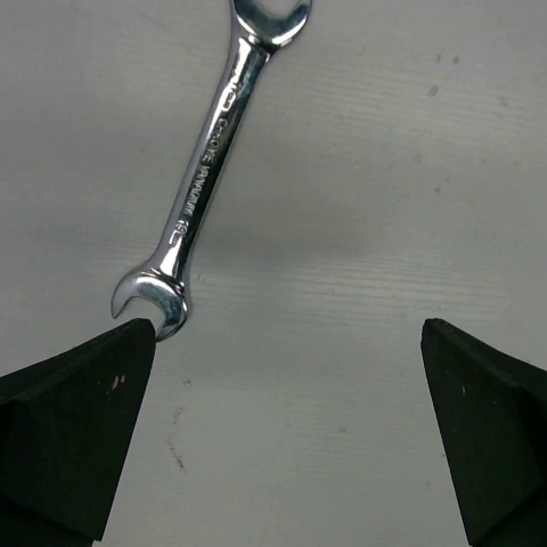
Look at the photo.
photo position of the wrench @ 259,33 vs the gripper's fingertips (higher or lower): higher
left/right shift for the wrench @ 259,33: 1.3 centimetres to the left
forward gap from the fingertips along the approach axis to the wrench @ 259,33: 11.9 centimetres
